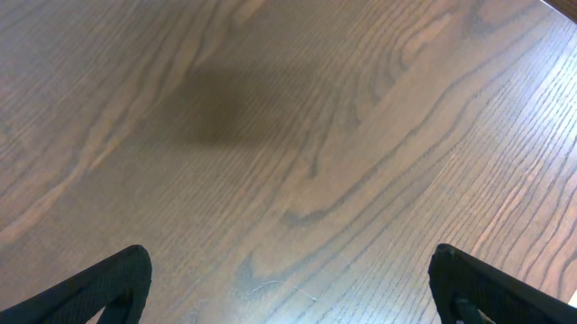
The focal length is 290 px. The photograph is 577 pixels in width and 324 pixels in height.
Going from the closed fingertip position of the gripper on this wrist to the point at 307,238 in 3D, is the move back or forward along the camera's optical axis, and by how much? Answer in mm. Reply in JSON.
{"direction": "forward", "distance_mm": 199}

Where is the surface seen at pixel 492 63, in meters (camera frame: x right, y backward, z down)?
(0.242, -0.339, -0.114)

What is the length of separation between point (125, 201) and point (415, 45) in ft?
1.194

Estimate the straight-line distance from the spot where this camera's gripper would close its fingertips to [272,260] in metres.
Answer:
0.204

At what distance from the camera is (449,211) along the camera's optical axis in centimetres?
30.2

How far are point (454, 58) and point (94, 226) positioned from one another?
434 millimetres

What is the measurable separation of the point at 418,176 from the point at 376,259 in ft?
0.321

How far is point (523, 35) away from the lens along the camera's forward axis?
0.347 m

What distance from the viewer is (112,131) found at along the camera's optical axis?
31.1 cm

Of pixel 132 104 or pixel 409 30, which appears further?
pixel 409 30

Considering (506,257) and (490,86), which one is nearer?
(506,257)

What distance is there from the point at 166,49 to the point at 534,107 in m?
0.423

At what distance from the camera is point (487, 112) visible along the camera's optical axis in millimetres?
326

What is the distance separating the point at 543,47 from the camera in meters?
0.344

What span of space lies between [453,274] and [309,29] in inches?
12.67

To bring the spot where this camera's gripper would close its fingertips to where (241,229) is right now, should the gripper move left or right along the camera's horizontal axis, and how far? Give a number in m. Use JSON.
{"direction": "left", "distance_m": 0.045}

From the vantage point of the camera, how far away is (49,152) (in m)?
0.305

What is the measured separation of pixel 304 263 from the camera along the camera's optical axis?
0.946 feet

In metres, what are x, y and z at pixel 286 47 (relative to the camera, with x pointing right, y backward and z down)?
(0.000, -0.336, -0.131)

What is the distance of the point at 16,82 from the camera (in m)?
0.320

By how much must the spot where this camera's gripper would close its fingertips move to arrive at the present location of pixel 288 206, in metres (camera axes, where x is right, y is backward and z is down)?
(0.002, -0.205, 0.012)

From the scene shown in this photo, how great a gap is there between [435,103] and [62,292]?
0.353 m

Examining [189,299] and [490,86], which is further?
[490,86]

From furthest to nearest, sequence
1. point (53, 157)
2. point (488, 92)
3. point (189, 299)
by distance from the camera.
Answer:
point (488, 92) > point (53, 157) > point (189, 299)

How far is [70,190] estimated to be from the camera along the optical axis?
29.7 cm

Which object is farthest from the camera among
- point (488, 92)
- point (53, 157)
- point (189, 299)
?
point (488, 92)

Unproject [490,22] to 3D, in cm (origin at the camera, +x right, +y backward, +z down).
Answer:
(24.8, -35.0, -16.8)
